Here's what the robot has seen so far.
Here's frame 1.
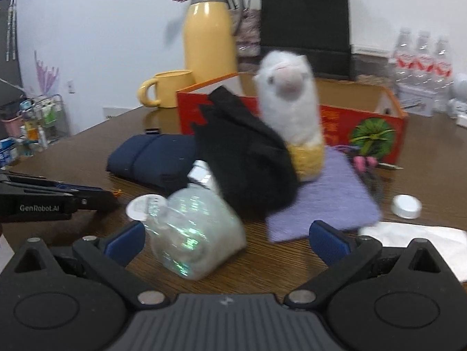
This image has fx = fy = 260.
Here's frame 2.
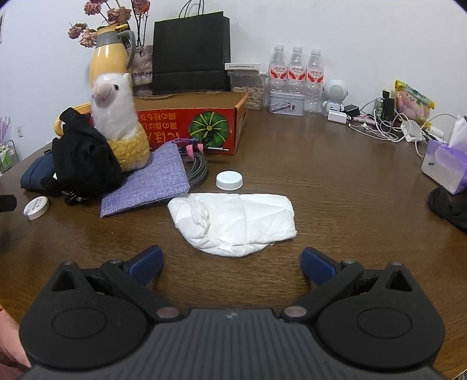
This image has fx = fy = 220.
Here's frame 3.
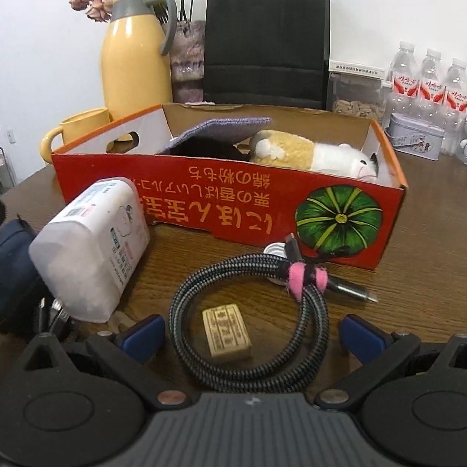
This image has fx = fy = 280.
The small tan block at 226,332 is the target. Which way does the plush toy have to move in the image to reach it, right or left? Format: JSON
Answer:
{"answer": "left"}
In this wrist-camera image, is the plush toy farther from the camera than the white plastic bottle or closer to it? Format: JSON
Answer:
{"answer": "farther"}
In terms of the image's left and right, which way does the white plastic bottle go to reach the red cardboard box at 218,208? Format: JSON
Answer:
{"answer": "right"}
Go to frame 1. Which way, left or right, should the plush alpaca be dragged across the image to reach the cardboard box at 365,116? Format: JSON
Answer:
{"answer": "right"}
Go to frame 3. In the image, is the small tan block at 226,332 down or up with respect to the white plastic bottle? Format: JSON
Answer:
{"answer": "down"}
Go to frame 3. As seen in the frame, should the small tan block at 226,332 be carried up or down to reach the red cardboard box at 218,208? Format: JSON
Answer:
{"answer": "up"}
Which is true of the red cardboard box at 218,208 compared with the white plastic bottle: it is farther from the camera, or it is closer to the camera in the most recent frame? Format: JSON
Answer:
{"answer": "farther"}
